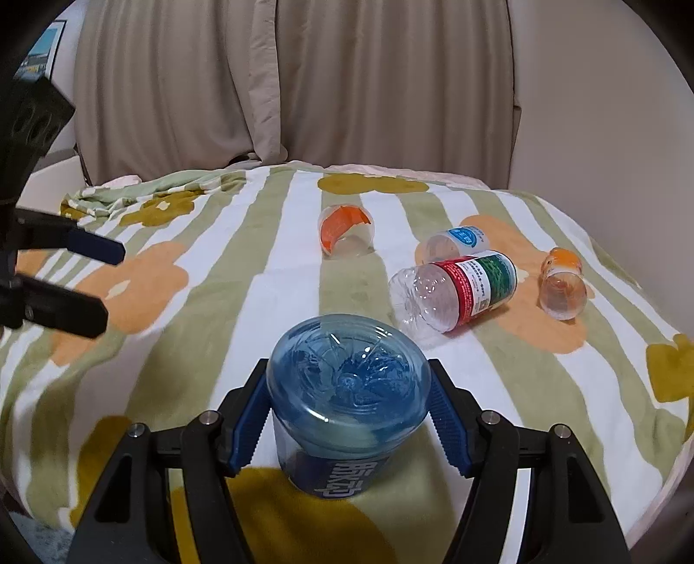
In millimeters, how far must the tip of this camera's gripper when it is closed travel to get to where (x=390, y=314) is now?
108

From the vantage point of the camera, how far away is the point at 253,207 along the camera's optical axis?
45.8 cm

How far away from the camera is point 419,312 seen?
8.19 inches

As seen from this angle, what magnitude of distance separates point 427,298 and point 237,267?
216 mm

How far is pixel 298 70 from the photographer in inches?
27.35

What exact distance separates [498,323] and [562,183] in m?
0.760

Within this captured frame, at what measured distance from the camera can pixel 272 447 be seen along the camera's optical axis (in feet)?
0.456

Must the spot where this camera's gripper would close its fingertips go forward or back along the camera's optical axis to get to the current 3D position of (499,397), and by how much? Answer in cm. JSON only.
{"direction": "forward", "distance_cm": 2.2}

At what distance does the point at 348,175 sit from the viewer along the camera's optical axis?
1.965ft

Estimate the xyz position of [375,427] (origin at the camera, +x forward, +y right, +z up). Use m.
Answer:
(0.085, 0.009, -0.046)

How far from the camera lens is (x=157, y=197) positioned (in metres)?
0.616

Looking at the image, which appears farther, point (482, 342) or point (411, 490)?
point (482, 342)

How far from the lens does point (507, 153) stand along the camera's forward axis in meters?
0.782

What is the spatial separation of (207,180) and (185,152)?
34.5 centimetres

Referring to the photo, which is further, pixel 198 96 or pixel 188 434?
pixel 198 96

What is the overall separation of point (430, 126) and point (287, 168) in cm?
53.1

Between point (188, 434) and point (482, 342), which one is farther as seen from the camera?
point (482, 342)

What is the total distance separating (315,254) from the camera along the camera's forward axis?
31.9cm

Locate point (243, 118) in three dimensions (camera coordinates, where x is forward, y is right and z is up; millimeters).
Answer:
(754, -377, 634)

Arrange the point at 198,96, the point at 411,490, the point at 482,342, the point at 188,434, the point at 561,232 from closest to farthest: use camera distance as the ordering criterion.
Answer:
the point at 188,434
the point at 411,490
the point at 482,342
the point at 561,232
the point at 198,96

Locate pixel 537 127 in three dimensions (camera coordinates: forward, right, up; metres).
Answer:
(0.611, 0.654, 0.578)

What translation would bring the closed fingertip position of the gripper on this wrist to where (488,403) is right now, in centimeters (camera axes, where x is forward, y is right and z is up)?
(2.0, 9.2, -3.6)

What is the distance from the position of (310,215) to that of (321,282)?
194mm

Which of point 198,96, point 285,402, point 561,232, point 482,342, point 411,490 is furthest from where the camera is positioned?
point 198,96

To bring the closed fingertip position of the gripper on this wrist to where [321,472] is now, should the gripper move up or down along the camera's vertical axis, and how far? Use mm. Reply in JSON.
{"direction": "down", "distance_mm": 41}

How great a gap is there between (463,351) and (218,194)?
0.621 metres

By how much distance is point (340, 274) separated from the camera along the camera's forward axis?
0.280 metres
